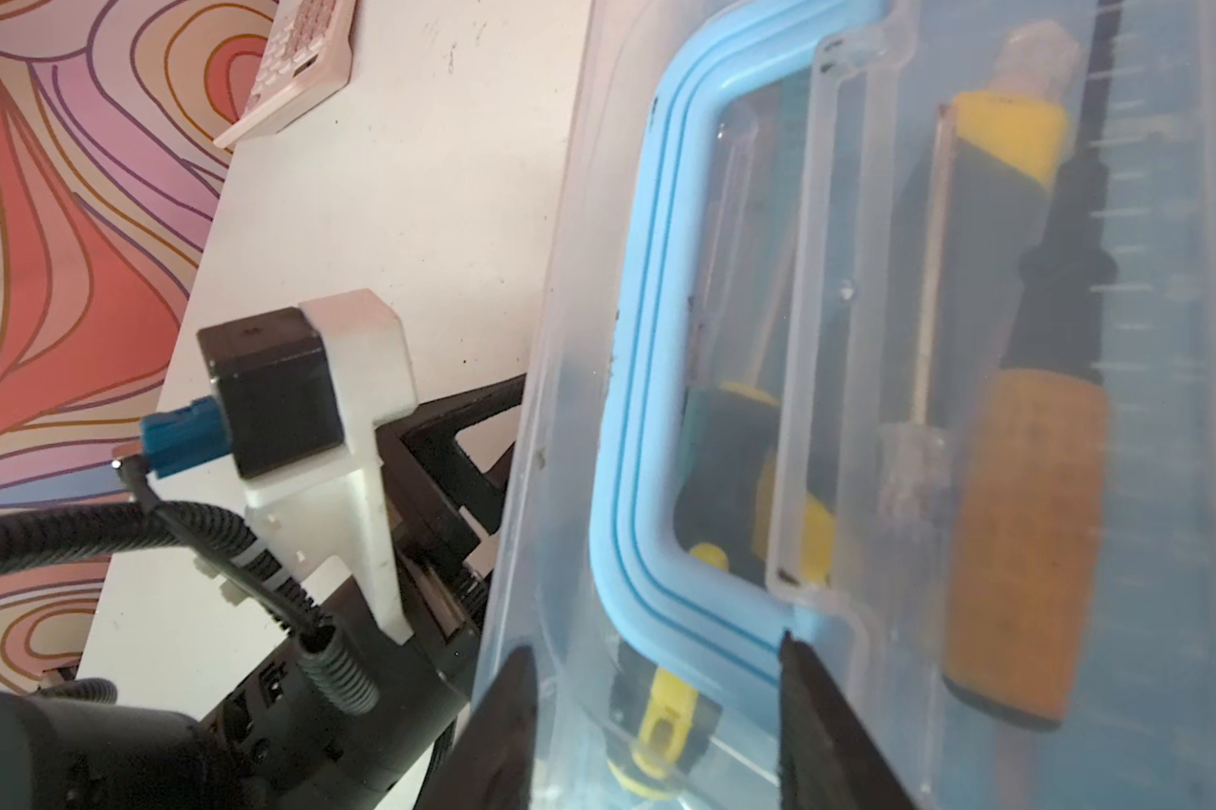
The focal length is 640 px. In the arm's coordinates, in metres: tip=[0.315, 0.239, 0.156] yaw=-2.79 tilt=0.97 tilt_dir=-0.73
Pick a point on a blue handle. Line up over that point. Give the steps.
Blue handle: at (639, 337)
Spot straight below the gripper: (888, 615)
Gap right in the picture ≈ -0.008 m
Gap up in the picture ≈ 0.054 m
Picture right, in the arm's axes = (cos(yaw), sin(yaw)) = (cos(-2.79), sin(-2.79)) = (-0.939, -0.344)
Picture up, in the arm's axes = (-sin(yaw), cos(yaw)) = (0.344, -0.939)
Move = gap right × picture right + gap up × picture up = -0.008 × (-0.939, -0.344) + 0.054 × (0.344, -0.939) = (0.026, -0.048) m
New position = tip + move = (0.315, 0.239) + (0.026, -0.048) = (0.341, 0.191) m
Distance to move = √(0.026² + (-0.048)²) = 0.055 m
Lined up before the move (within 0.02 m)? 0.055 ≥ 0.02, so no
